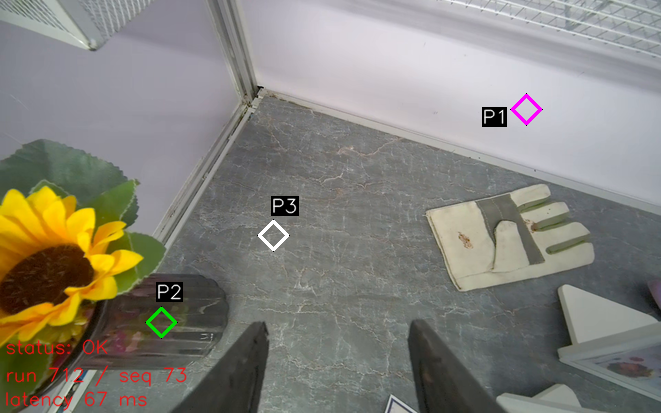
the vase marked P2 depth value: 25 cm.
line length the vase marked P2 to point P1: 60 cm.
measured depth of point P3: 38 cm.
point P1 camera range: 39 cm.
